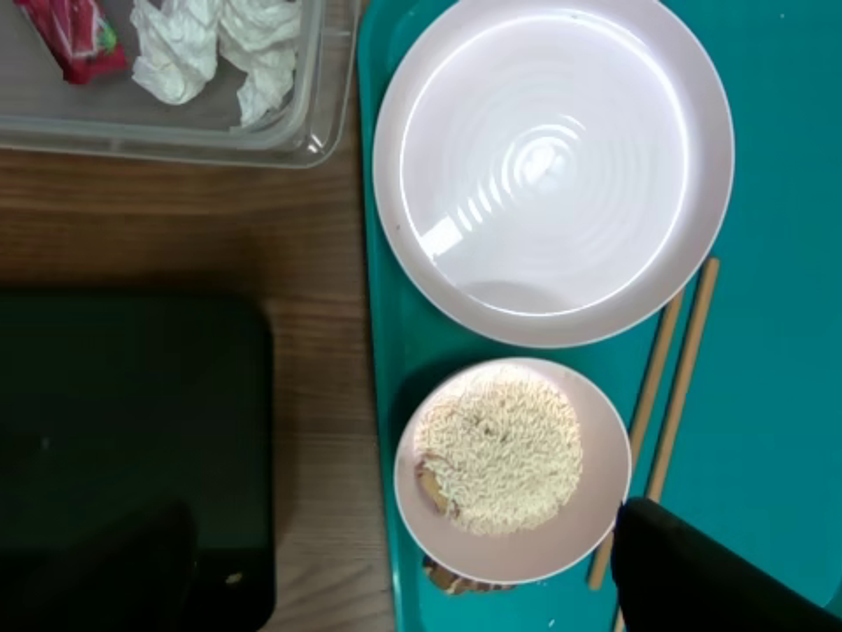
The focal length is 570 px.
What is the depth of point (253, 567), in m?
0.332
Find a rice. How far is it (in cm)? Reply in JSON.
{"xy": [497, 445], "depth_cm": 31.2}
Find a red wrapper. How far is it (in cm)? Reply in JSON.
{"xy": [79, 51], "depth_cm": 25.4}
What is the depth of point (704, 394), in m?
0.332
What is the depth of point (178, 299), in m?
0.303
